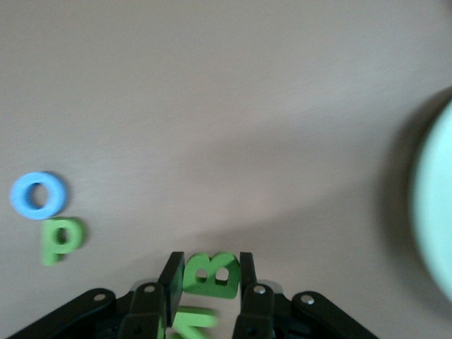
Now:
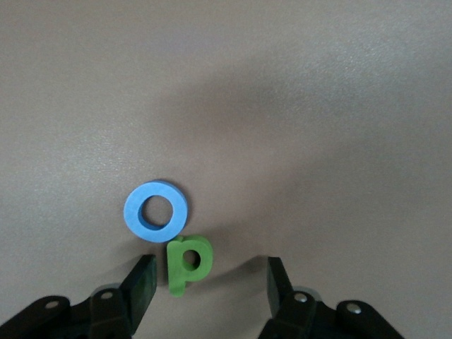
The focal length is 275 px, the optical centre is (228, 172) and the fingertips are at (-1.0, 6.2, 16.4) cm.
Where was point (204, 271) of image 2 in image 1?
[70, 246]
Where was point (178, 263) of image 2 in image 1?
[48, 238]
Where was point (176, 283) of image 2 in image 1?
[47, 254]
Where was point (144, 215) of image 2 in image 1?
[29, 199]
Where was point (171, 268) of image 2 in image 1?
[44, 241]
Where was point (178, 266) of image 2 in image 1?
[48, 240]
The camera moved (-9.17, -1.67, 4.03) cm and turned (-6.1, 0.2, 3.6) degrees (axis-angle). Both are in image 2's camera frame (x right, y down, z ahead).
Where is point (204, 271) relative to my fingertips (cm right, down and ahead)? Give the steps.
Same point in image 1: (70, 246)
Lens distortion: small
Without the rotation = (70, 246) rotated by (6.1, -0.2, -3.6) degrees = (77, 225)
Disparity in x = 77 - 204 = -127 px
Pixels from centre = 77 - 228 = -151 px
Depth = (focal length · move right - pixels from centre · move ahead) / disparity = (275 · (-9.17) - (-151) · 4.03) / (-127) = (-2521.75 - (-608.53)) / (-127) = -1913.22 / (-127) = 15.1 cm
Right of the camera = (x - centre x) · depth / focal length = (204 - 228) · 15.1 / 275 = -1.3 cm
Down from the camera = (y - centre y) · depth / focal length = (271 - 172) · 15.1 / 275 = 5.4 cm
From the fingertips = (right, down, depth) - fingertips = (-1.3, 5.4, 15.1) - (-1.0, 6.2, 16.4) = (-0.3, -0.8, -1.3) cm
Between the fingers? yes
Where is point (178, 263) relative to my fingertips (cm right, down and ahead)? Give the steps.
Same point in image 1: (48, 238)
Lens distortion: small
Without the rotation = (48, 238) rotated by (6.1, -0.2, -3.6) degrees = (54, 219)
Disparity in x = 54 - 178 = -124 px
Pixels from centre = 54 - 228 = -174 px
Depth = (focal length · move right - pixels from centre · move ahead) / disparity = (275 · (-9.17) - (-174) · 4.03) / (-124) = (-2521.75 - (-701.22)) / (-124) = -1820.53 / (-124) = 14.7 cm
Right of the camera = (x - centre x) · depth / focal length = (178 - 228) · 14.7 / 275 = -2.7 cm
Down from the camera = (y - centre y) · depth / focal length = (263 - 172) · 14.7 / 275 = 4.9 cm
From the fingertips = (right, down, depth) - fingertips = (-2.7, 4.9, 14.7) - (-1.0, 6.2, 16.4) = (-1.7, -1.3, -1.7) cm
Between the fingers? maybe
